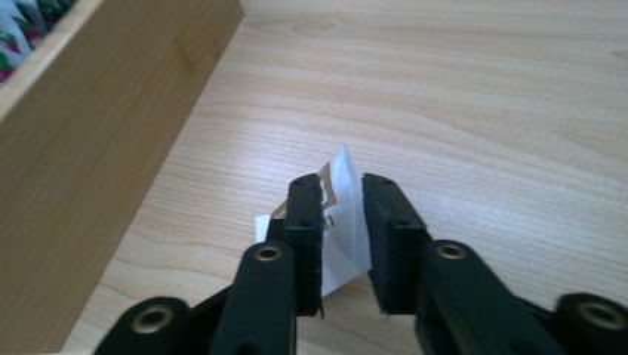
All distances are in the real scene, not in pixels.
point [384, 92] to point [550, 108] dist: 8 cm.
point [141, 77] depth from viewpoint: 16 cm.
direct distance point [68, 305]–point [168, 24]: 15 cm.
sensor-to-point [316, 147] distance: 17 cm.
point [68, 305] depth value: 14 cm.
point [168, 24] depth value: 17 cm.
